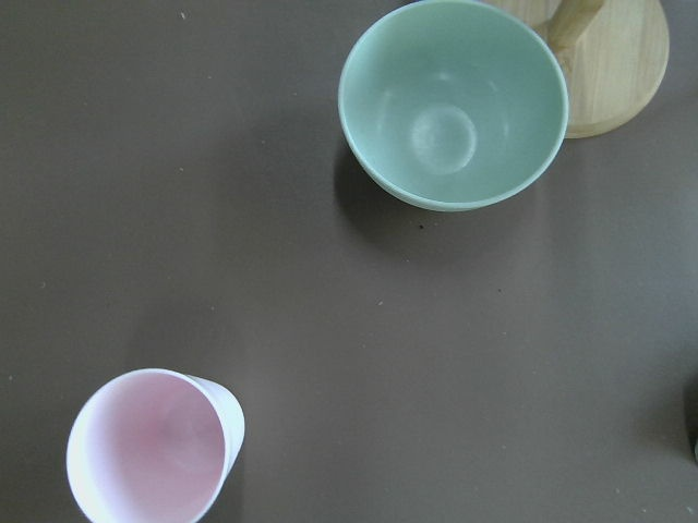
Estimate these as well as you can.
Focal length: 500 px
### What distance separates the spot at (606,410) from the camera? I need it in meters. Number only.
0.316

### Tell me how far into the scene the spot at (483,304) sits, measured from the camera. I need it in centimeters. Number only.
33.0

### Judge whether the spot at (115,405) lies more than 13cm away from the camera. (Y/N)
Y

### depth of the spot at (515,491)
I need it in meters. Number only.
0.308

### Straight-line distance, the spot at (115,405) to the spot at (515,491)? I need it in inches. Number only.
9.3

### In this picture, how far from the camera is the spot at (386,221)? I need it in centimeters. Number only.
34.1

